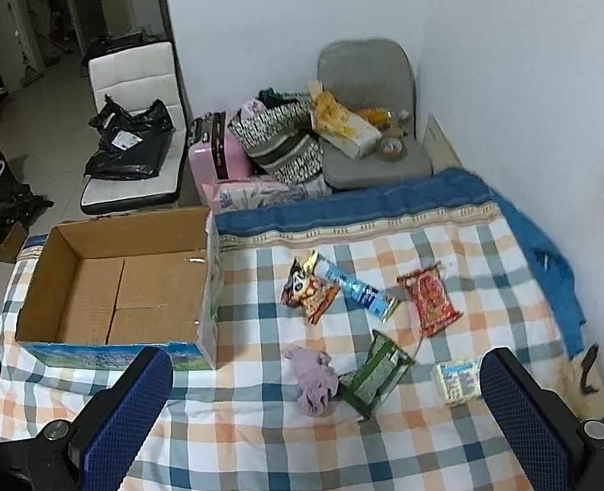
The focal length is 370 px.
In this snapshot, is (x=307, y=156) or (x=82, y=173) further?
(x=82, y=173)

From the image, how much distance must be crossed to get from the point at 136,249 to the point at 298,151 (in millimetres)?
780

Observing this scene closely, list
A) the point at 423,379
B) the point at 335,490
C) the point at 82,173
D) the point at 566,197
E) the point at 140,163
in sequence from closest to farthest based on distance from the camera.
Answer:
the point at 335,490 < the point at 423,379 < the point at 566,197 < the point at 140,163 < the point at 82,173

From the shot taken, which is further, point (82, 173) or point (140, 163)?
point (82, 173)

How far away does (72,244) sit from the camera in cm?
62.7

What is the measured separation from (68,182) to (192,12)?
4.710ft

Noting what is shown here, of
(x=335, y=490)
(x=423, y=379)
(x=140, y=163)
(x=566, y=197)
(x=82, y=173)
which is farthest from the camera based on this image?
(x=82, y=173)

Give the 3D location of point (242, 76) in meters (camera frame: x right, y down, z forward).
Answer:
(-0.244, -0.672, 1.353)

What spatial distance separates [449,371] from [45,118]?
3526 mm

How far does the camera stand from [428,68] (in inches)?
47.56

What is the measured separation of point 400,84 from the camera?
1323mm

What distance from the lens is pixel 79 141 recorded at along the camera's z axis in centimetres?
226.3

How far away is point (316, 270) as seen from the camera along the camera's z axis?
62.4cm

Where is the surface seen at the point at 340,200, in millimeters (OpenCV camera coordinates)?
(77, -90, 737)

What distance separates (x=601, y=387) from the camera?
439mm

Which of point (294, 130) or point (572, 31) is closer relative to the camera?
point (572, 31)

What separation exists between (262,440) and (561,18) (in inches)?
34.38

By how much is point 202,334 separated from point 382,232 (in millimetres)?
370

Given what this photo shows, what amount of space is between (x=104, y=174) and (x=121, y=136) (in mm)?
170

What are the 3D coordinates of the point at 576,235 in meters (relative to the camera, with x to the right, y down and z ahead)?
(0.510, -0.019, 0.550)

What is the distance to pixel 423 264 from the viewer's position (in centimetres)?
60.1

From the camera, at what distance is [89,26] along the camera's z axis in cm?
330.7

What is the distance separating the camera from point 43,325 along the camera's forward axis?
1.698ft
